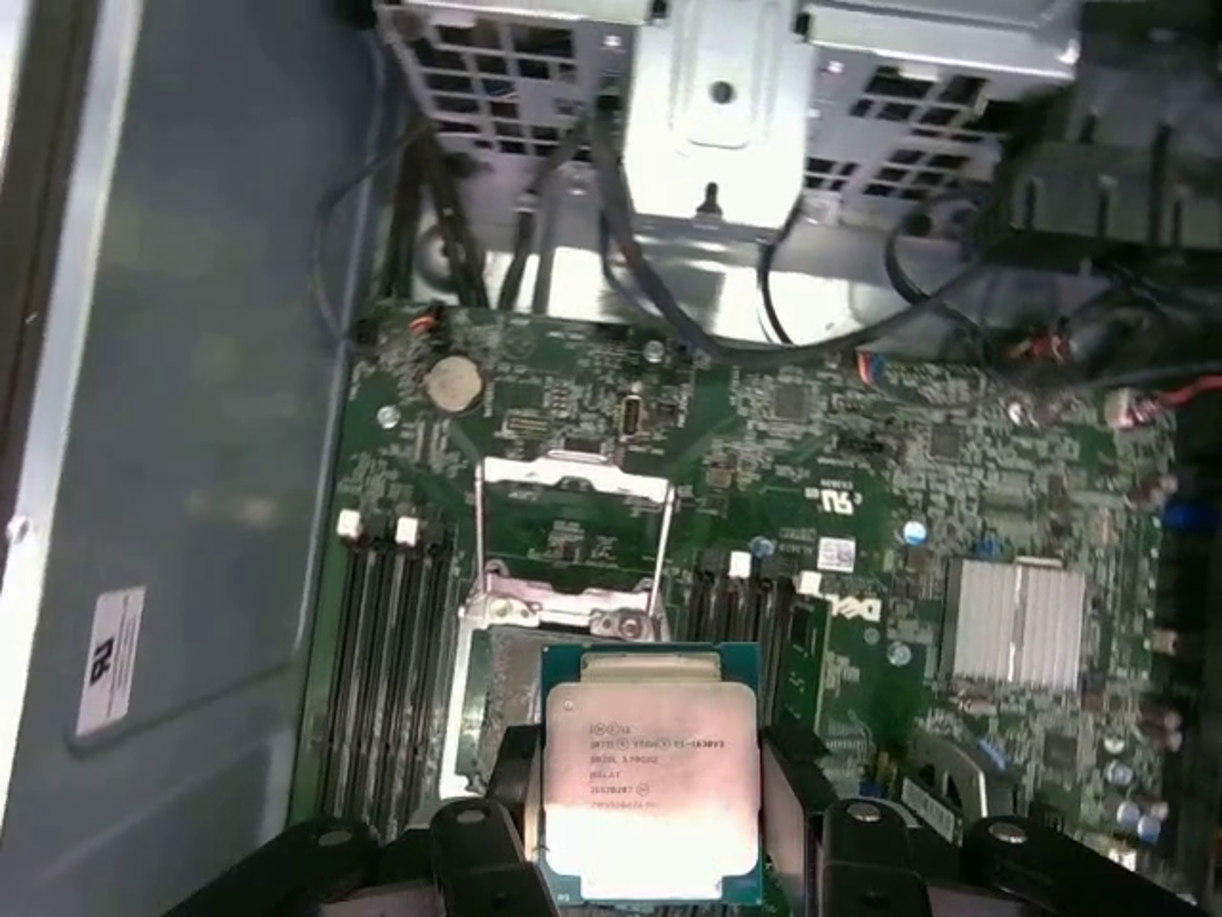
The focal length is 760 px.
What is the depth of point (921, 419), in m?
0.278
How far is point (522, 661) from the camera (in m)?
0.270
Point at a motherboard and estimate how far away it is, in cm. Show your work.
Pixel: (930, 553)
Opposite edges: (323, 561), (1157, 646)
Apparent size = sqrt((1157 - 323)^2 + (646 - 561)^2) = 838 px
Actual size ≈ 30.4 cm
Distance from the camera = focal length * actual size / apparent size = 760 * 30.4 / 838 = 27.6 cm
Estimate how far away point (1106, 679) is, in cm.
27.0
